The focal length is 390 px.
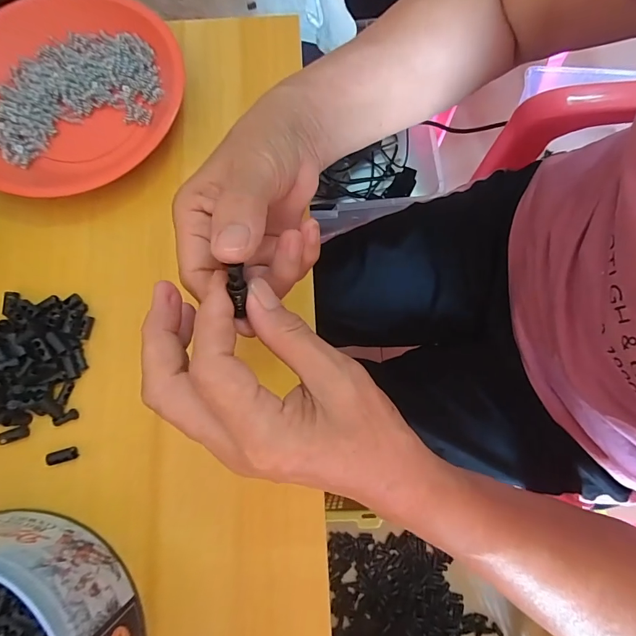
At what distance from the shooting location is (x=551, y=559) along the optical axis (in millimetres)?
203

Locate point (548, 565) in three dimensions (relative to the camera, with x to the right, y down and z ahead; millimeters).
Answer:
(125, 132, 201)

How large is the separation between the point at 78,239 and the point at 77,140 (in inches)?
3.57

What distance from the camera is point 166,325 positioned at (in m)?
0.184

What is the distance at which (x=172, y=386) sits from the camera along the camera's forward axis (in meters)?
0.176

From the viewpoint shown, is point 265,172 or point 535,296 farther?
point 535,296

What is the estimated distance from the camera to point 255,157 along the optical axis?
0.647 feet

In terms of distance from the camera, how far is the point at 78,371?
0.307 m

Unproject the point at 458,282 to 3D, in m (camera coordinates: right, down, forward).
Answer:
(0.157, -0.040, 0.415)

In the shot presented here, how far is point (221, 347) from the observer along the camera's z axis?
0.550 feet

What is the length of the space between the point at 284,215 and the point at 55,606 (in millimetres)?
251

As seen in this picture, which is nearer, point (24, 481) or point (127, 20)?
point (24, 481)

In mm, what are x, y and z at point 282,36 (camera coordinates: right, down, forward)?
(-32, -274, 376)

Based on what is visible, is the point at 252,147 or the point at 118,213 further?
the point at 118,213

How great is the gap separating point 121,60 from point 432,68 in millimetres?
270

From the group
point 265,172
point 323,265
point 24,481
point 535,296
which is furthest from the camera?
point 323,265

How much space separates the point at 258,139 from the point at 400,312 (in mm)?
274

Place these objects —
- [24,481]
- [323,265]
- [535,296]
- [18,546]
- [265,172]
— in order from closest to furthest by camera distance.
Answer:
[265,172]
[18,546]
[24,481]
[535,296]
[323,265]

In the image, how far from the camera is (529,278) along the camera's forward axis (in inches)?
13.58

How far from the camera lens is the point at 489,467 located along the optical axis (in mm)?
369

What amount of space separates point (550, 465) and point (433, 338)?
0.542 ft

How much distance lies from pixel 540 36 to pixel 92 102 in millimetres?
366

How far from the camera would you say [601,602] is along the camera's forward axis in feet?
0.653
